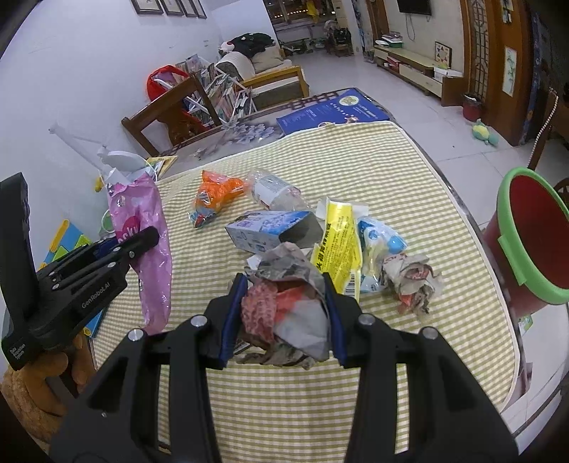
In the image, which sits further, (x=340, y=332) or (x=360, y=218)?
(x=360, y=218)

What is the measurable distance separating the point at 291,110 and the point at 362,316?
2.123 feet

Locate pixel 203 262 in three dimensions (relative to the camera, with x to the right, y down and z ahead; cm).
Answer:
(-13.1, 6.4, 34.2)

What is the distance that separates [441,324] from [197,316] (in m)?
0.26

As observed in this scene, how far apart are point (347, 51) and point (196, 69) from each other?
380.2 cm

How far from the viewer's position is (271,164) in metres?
0.45

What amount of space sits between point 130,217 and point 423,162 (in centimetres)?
44.7

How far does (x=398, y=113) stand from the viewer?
1727mm

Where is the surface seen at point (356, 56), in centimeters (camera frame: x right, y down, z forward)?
(152.8, -344.5, 335.3)

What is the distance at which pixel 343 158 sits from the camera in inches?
15.55

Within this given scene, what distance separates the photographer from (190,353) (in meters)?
0.06

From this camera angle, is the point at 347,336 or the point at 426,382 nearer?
the point at 426,382

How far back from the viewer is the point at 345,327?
0.08m

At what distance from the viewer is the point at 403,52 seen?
6.534 ft

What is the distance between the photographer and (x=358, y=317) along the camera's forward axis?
3.13 inches

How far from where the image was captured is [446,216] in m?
0.26

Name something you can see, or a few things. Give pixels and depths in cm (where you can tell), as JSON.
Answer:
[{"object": "yellow wrapper", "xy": [337, 246], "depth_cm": 22.6}, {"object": "orange packet", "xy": [213, 192], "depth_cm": 36.5}, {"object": "clear crushed bottle", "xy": [274, 192]}, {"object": "blue-and-white carton", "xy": [270, 228], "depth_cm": 23.1}, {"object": "crumpled paper wad", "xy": [287, 313], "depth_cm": 9.3}, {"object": "tabletop", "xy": [373, 170], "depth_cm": 35.7}]
